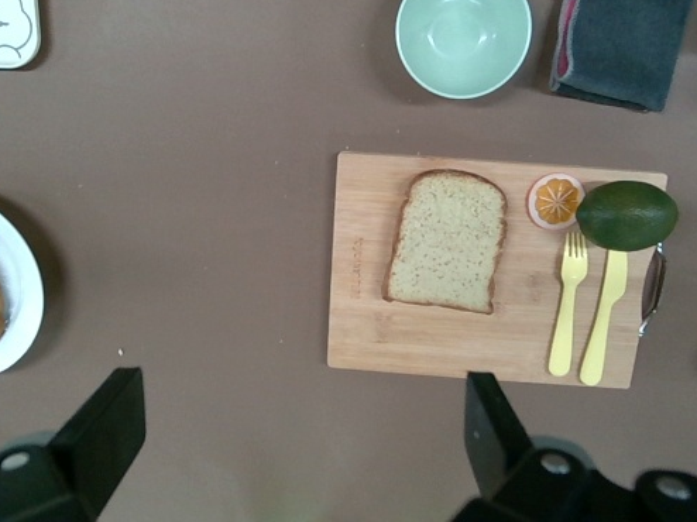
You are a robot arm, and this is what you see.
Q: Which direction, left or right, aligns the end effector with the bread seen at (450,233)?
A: Right
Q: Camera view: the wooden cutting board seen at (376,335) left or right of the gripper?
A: Right
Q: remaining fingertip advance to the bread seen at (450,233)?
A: 38.3 cm
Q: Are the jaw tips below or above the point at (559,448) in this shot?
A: Above
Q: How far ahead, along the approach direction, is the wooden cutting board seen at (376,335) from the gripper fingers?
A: 41.6 cm
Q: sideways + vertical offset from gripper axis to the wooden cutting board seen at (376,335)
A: Right 4.7 cm, down 15.2 cm
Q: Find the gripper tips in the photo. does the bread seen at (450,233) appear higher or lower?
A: Higher
